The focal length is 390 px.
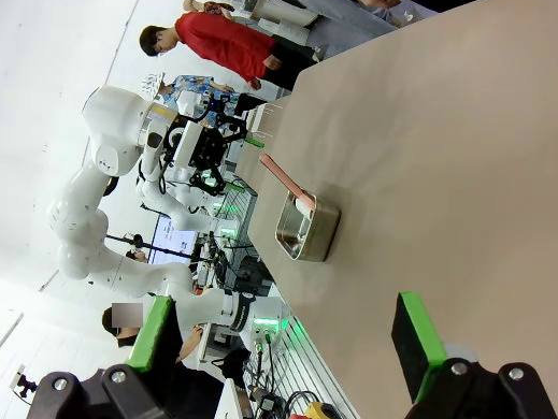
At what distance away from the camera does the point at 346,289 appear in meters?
0.60

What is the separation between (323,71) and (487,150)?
0.73m

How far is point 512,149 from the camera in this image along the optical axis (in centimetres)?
35.3

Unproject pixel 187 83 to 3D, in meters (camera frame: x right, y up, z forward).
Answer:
(-0.822, 1.122, 3.283)

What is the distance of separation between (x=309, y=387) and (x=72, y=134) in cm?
437.2

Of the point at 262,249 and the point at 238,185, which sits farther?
the point at 238,185

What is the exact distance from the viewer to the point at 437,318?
0.40 metres

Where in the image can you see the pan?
(304, 229)

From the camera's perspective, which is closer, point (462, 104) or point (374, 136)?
point (462, 104)

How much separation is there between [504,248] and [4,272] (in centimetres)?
535.0

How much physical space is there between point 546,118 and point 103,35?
16.119 ft

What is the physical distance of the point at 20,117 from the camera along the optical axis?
13.048 feet

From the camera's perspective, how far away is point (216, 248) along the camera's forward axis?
2469 millimetres

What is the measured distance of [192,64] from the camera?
4.40m

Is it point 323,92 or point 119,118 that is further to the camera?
point 323,92

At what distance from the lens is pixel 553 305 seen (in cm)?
26.3

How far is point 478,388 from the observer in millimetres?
85

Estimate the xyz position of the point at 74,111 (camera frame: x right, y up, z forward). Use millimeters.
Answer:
(-2476, 1171, 4152)
